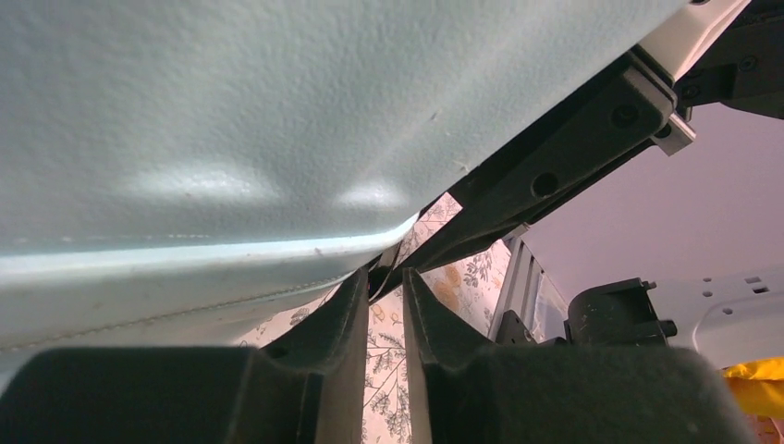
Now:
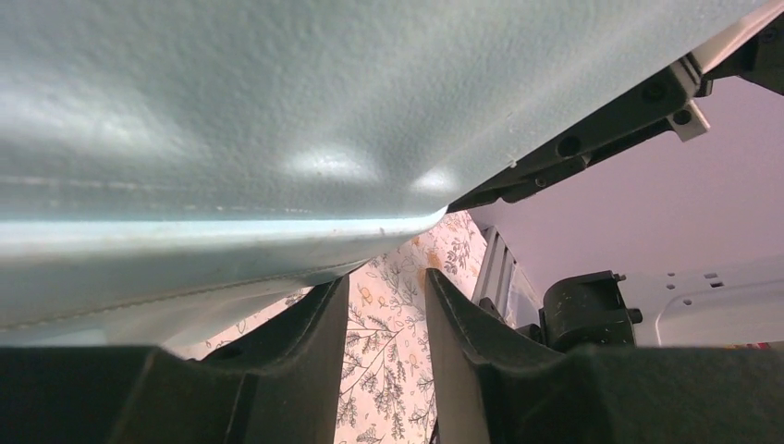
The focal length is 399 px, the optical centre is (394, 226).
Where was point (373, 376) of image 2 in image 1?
[385, 396]
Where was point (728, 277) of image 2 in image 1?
[772, 282]
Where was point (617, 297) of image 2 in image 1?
[648, 307]
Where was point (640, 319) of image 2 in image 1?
[674, 332]
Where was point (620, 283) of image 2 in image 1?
[650, 291]
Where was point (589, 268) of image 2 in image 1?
[618, 277]
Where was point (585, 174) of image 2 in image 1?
[612, 177]
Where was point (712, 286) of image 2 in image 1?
[755, 292]
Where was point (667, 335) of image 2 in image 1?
[707, 348]
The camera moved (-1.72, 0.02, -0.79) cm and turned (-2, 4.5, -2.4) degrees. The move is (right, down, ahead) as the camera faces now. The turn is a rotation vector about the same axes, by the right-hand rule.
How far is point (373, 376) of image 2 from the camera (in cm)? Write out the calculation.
Match in image 1: (385, 396)
Lens distortion: small
Corrected for the turn = (385, 396) rotated by (2, -4.5, 2.4) degrees = (347, 379)
Parallax in x = 347 − 373 = -26 px
Pixels from centre = 347 − 394 = -47 px
Depth = (focal length × move right − pixels from centre × move ahead) / parallax = (399 × (-1.72) − (-47) × (-0.79)) / (-26) = (-686.28 − 37.13) / (-26) = -723.41 / (-26) = 27.8 cm
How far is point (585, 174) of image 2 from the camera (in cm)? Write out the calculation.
Match in image 1: (612, 177)
Lens distortion: small
Corrected for the turn = (612, 177) rotated by (2, -4.5, 2.4) degrees = (576, 173)
Parallax in x = 576 − 585 = -9 px, too small to triangulate
Depth by eye ≈ 60.7 cm
